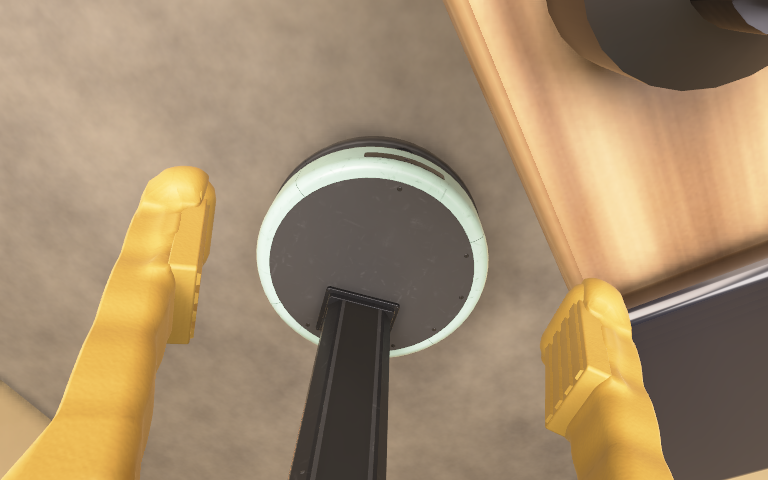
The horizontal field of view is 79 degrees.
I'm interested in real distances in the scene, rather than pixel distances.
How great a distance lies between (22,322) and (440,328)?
106.7cm

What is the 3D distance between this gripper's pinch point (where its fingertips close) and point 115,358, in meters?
0.078

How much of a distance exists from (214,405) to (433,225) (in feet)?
2.969

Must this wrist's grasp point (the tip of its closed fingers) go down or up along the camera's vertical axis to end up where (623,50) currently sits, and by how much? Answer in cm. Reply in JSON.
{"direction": "up", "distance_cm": 5.6}

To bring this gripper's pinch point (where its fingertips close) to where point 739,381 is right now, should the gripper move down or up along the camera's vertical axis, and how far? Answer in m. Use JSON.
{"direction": "down", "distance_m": 0.053}

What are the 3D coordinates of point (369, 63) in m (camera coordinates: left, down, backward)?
(0.027, -0.326, -0.857)

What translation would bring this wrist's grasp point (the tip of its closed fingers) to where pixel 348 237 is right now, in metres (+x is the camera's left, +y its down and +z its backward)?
(0.064, -0.012, -0.670)

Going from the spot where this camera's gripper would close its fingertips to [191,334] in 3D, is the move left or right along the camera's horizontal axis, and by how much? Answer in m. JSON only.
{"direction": "left", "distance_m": 0.044}

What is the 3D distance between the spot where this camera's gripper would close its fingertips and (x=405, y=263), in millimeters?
693

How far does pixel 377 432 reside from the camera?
0.622 m

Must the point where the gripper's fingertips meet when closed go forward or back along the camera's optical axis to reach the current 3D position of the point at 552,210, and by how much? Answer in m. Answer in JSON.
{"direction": "forward", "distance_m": 0.049}

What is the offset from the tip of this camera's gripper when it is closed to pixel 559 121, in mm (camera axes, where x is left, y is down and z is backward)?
(-61, -50, -30)

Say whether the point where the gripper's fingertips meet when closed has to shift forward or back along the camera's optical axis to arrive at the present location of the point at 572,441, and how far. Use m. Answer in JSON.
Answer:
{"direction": "back", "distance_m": 0.031}

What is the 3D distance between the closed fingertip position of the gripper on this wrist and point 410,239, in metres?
0.670

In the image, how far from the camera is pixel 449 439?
1343 millimetres

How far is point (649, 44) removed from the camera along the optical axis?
11.5 centimetres

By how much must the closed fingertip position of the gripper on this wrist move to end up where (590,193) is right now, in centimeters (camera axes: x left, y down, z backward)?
(-7.7, -2.5, -4.3)

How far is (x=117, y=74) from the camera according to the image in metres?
0.880

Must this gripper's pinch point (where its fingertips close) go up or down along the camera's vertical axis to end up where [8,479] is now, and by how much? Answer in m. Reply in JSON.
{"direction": "down", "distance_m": 0.020}

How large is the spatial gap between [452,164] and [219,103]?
0.474 meters
